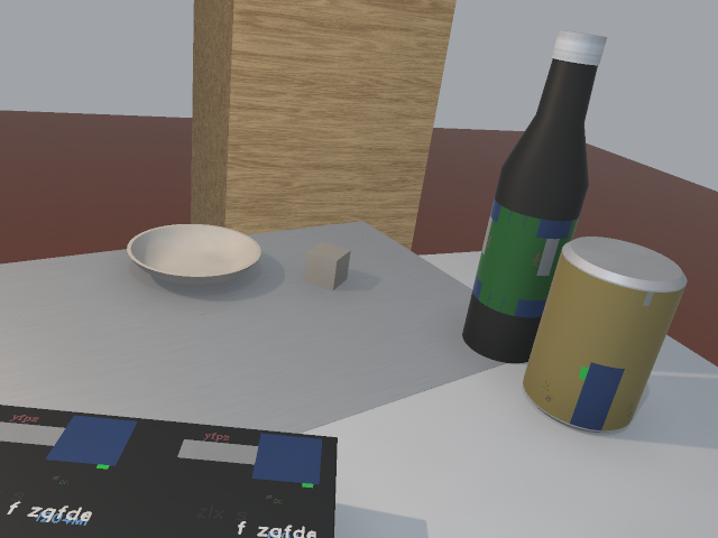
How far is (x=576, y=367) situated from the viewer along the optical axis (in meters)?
0.37

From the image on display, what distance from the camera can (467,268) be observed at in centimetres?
60.3

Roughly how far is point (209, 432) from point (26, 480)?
75mm

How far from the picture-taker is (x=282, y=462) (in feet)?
0.88

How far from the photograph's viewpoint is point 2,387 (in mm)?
352

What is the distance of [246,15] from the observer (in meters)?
1.29

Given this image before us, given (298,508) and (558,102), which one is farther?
(558,102)

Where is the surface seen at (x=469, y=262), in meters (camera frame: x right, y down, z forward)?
(0.114, -0.006, 0.617)

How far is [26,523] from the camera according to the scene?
0.22 m

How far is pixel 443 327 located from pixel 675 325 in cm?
233.0

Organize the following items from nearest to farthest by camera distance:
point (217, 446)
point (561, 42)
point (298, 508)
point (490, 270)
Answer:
point (298, 508) → point (217, 446) → point (561, 42) → point (490, 270)

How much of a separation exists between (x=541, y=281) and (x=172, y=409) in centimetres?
25.9

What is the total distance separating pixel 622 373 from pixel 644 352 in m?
0.02

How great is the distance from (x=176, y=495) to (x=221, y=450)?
0.03 m

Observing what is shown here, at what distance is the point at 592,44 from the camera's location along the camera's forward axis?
369 mm

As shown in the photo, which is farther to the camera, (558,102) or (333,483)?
(558,102)

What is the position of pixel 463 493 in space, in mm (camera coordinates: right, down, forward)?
(57, 122, 324)

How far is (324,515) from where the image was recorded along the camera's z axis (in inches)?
9.63

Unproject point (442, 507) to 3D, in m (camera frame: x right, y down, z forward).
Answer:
(0.044, 0.125, 0.313)

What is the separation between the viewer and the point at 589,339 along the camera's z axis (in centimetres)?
36.0

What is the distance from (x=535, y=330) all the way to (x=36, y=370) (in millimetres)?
338

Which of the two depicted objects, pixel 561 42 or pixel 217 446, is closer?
pixel 217 446

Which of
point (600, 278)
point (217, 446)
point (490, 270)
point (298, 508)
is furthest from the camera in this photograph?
point (490, 270)
